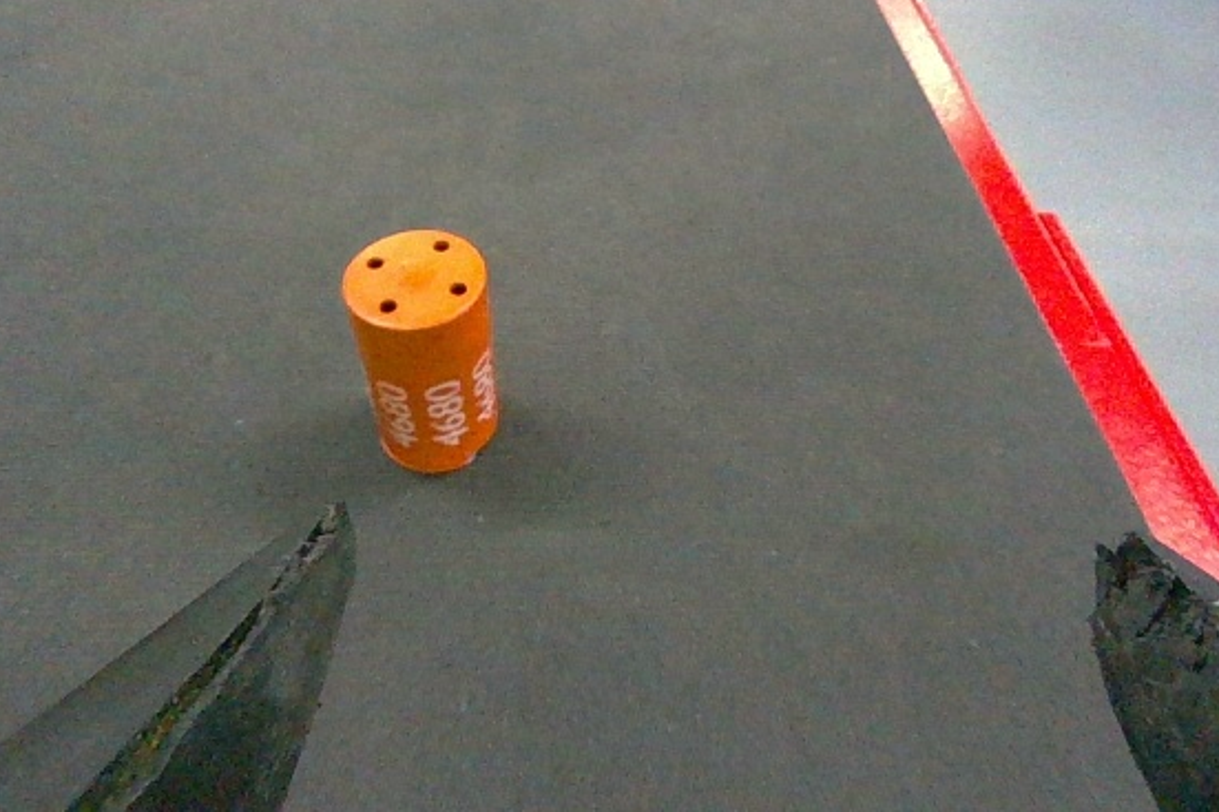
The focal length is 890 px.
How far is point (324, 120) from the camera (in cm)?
48.3
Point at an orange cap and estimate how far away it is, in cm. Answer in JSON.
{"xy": [414, 286], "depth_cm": 27.8}
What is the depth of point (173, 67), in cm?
51.0
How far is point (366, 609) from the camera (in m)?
0.284
